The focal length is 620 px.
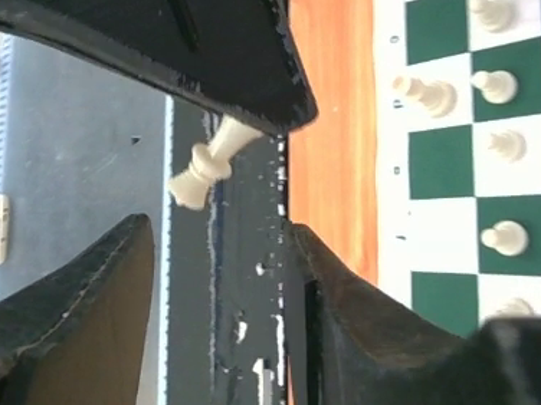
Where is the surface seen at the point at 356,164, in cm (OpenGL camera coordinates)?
(4.9, 2.3, -36.2)

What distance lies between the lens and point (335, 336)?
0.080 metres

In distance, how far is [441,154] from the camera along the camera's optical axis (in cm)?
32.3

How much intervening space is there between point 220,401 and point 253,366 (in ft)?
0.131

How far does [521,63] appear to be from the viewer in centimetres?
29.5

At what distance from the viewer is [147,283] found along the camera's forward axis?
154 mm

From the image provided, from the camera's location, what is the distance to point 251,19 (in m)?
0.145

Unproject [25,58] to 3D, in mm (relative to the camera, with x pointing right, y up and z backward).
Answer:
(-291, 171, -708)

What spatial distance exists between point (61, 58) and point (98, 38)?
0.559 metres

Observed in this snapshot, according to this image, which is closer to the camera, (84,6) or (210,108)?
(84,6)

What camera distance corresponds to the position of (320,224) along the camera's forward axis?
378mm

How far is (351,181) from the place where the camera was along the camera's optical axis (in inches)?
14.31

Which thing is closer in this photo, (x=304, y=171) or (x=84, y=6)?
(x=84, y=6)

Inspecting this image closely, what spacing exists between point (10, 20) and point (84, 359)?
0.252 ft

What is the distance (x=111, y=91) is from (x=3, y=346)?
512 millimetres

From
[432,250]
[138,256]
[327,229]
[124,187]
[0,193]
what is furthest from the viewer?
[0,193]

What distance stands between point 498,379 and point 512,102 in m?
0.284

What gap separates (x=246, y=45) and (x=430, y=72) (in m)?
0.208

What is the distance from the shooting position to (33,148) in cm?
66.8

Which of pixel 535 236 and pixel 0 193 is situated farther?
pixel 0 193

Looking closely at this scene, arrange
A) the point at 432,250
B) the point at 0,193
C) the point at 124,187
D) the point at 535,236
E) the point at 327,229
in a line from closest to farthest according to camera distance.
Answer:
the point at 535,236
the point at 432,250
the point at 327,229
the point at 124,187
the point at 0,193

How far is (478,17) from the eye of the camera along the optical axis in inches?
11.89

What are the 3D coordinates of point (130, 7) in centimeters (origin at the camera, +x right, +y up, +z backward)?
(-3.1, 4.3, -13.1)
